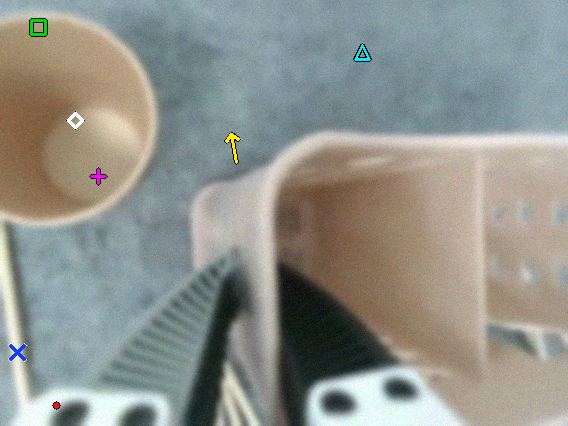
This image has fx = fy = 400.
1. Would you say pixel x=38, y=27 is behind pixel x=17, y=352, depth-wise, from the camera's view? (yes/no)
no
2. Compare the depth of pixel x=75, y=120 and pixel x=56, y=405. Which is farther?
pixel x=75, y=120
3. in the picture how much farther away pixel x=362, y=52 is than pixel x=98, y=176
1.3 inches
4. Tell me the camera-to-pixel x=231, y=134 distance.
9.5 inches
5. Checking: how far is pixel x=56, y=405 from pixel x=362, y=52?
9.7 inches
